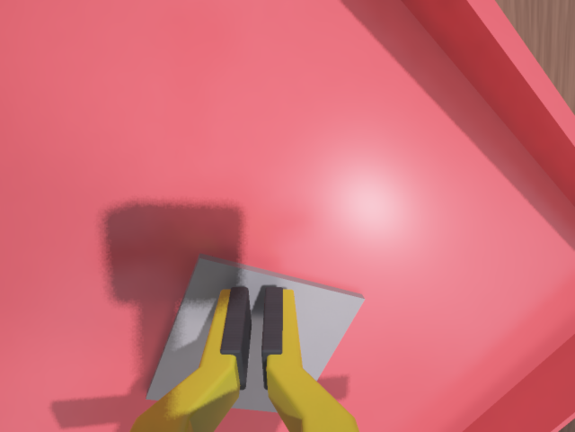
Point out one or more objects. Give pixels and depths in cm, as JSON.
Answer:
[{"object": "tile", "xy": [198, 307], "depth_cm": 12.3}, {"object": "tray", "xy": [292, 181], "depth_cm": 11.4}]

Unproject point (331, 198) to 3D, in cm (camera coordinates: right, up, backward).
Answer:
(1.5, 0.6, -12.0)

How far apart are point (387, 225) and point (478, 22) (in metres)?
0.068

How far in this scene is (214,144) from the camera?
104 mm

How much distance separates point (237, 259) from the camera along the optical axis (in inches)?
4.81

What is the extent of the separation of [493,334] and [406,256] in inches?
2.91

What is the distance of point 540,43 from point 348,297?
0.354ft

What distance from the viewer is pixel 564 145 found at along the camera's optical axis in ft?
0.343

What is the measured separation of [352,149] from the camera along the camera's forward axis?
0.114 metres

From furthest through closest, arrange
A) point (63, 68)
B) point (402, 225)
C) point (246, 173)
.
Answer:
point (402, 225), point (246, 173), point (63, 68)

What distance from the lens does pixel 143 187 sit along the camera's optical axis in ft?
0.344

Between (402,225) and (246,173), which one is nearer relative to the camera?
(246,173)

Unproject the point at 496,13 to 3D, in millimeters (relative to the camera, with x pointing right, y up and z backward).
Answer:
(48, 46, -80)

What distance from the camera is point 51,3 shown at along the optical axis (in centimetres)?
8.2

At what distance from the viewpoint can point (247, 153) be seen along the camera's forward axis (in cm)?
10.7

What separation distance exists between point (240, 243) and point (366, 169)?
49 millimetres

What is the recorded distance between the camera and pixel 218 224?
0.378 feet

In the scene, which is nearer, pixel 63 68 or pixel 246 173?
pixel 63 68
